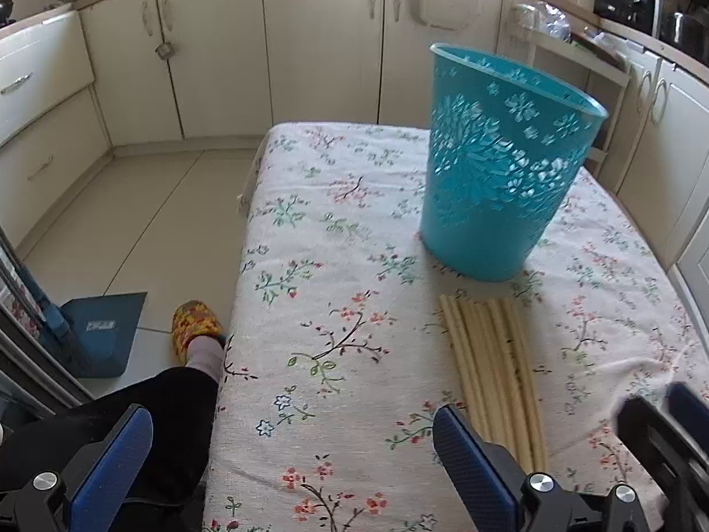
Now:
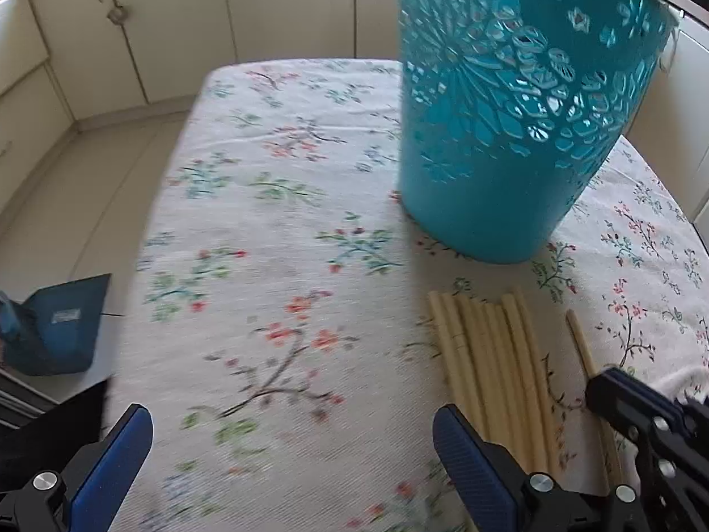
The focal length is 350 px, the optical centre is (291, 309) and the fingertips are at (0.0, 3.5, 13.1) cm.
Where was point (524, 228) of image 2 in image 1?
[502, 257]
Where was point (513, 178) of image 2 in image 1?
[493, 225]
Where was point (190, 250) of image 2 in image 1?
[282, 259]
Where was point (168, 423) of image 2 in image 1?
[277, 363]
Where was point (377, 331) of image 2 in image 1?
[408, 316]
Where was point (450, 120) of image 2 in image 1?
[456, 189]
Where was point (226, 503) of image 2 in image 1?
[316, 412]
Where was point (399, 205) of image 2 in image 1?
[420, 241]
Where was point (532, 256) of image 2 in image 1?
[511, 278]
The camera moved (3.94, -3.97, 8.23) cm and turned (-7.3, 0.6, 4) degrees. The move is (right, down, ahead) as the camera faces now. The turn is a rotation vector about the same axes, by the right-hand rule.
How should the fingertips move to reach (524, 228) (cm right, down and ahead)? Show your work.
In image 1: (502, 257)
Lens distortion: noticeable, but triangulation still works here
Corrected for the turn = (502, 257) rotated by (7.3, -0.6, -4) degrees = (498, 196)
Parallax in y = 196 − 228 = -32 px
Pixels from centre = 196 − 309 = -113 px
Depth = (focal length × move down − pixels from centre × move ahead) / parallax = (350 × (-3.97) − (-113) × 8.23) / (-32) = (-1389.5 − (-929.99)) / (-32) = -459.51 / (-32) = 14.4 cm
Right of the camera ≈ 11.7 cm
Down from the camera ≈ -4.1 cm
From the fingertips = (right, down, depth) − fingertips = (11.7, -4.1, 14.4) − (0.0, 3.5, 13.1) = (11.7, -7.6, 1.3) cm
Between the fingers? no
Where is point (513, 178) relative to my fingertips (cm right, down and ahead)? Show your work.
In image 1: (493, 225)
Lens distortion: too large to triangulate
Depth ≈ 11.3 cm
Right of the camera ≈ 9.0 cm
Down from the camera ≈ -5.3 cm
From the fingertips = (right, down, depth) − fingertips = (9.0, -5.3, 11.3) − (0.0, 3.5, 13.1) = (9.0, -8.8, -1.8) cm
Between the fingers? no
